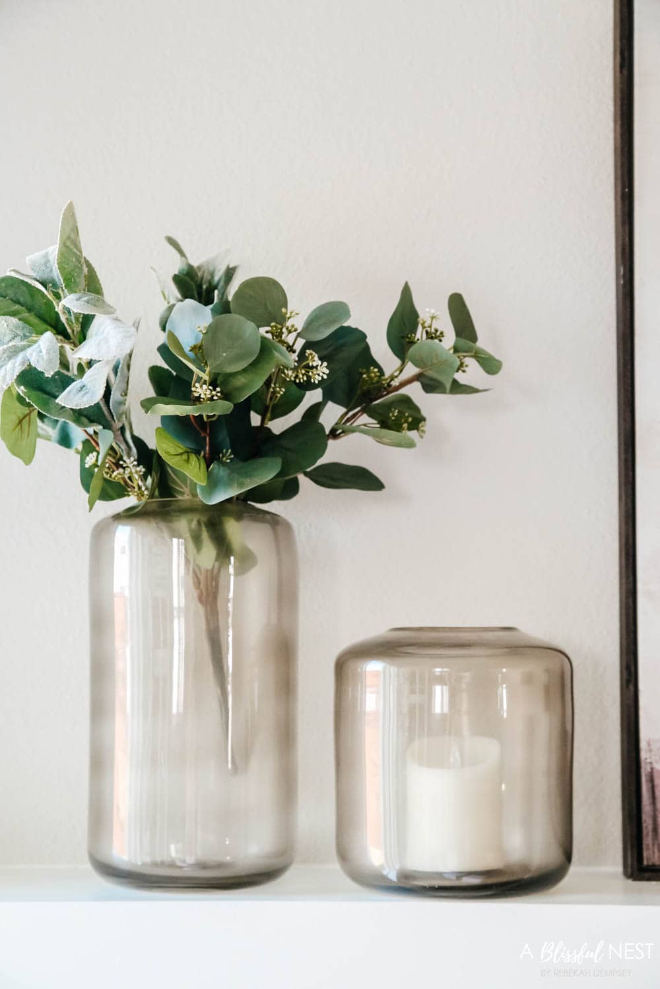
Distance (the surface at (393, 415), the brown plant stem at pixel (216, 645)): 0.25 m
more distant: the surface at (363, 111) or the brown plant stem at pixel (216, 645): The surface at (363, 111)
distance camera to the lamb's ear leaf at pixel (70, 252): 1.19 m
spatial distance the vase rim at pixel (453, 628) to the lamb's ear leaf at pixel (70, 252): 0.43 m
the white pillar candle at pixel (453, 804) ↔ the surface at (363, 111) distance: 0.64 m
the surface at (639, 728) → the surface at (195, 841) length: 0.39 m
depth of the vase rim at pixel (453, 628): 1.26 m
